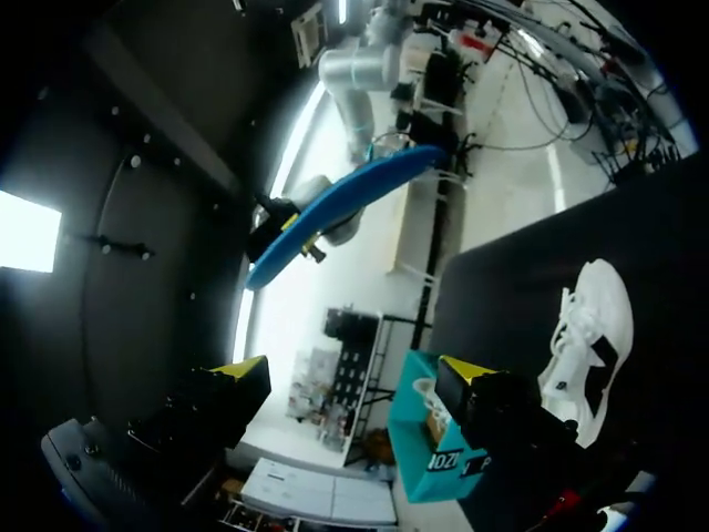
[request] Find the distance between the point at (485,300) and the camera. Measure in meters.
[reply] 0.58
[request] Can you tell how far the point at (433,262) is from the camera? Measure in meters.
[reply] 3.37
[request] the depth at the point at (500,174)? Measure in meters.
[reply] 1.78
[request] i need the depth for the point at (278,341)
Measure in meters.
[reply] 3.18
[request] For this image, determine the depth of the point at (336,175). Measure in meters.
[reply] 3.34
[request] Relative to the camera, is the point at (279,143) farther off than the point at (472,149)? Write 1 for yes and 0 for no.
[reply] 1
[request] Work out how far the point at (433,262) is from the point at (278,341). Measure in meters.
[reply] 2.58
